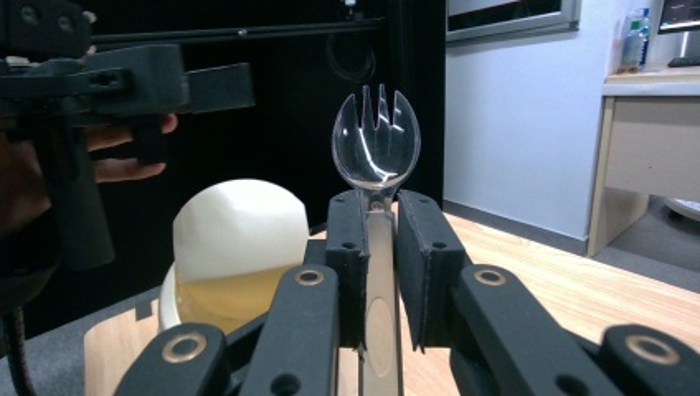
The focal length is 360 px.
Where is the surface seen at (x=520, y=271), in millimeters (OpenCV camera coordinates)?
(235, 99, 487)

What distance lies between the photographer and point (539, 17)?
1.34 meters

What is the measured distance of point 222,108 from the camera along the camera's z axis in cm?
21.3

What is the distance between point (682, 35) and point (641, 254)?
848 mm

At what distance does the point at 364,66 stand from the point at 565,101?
0.83 metres

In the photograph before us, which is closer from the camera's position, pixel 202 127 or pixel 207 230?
pixel 207 230

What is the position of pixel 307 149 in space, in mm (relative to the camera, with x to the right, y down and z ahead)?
(-177, -217, 1568)

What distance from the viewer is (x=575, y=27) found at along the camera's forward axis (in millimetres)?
1263

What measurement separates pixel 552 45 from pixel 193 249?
1.53m

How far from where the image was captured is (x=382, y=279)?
93mm

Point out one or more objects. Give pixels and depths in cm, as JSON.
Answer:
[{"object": "tub", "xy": [217, 289], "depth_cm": 23.8}, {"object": "spork", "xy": [375, 149], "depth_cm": 12.2}]

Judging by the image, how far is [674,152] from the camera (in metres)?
1.17

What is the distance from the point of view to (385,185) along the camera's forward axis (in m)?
0.11

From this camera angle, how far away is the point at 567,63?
1.32 metres

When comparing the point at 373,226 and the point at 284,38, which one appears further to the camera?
the point at 284,38

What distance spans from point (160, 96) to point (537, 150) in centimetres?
162.6

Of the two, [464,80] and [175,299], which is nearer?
[175,299]

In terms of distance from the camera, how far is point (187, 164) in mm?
1349
